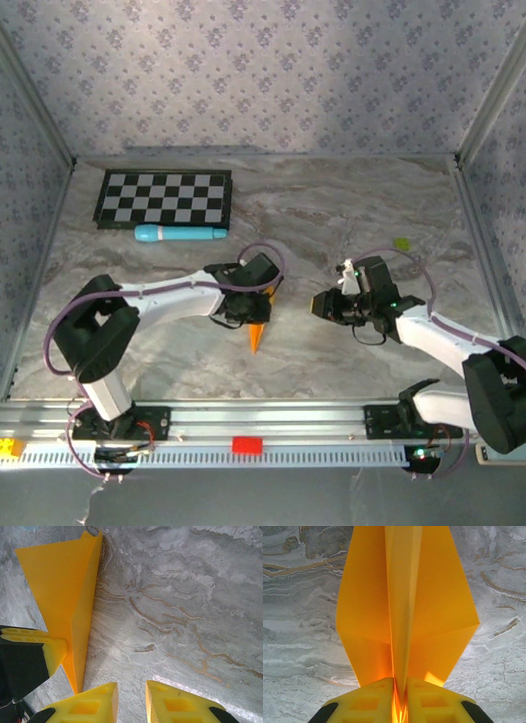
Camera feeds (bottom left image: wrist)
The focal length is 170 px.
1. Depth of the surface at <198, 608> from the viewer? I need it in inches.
That's 4.7 inches.
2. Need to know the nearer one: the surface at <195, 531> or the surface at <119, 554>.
Pretty sure it's the surface at <195, 531>.
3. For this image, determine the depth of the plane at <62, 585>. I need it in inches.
That's 7.1 inches.
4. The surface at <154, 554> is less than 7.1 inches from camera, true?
Yep
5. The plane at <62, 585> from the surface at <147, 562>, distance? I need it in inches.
Roughly 3.7 inches.
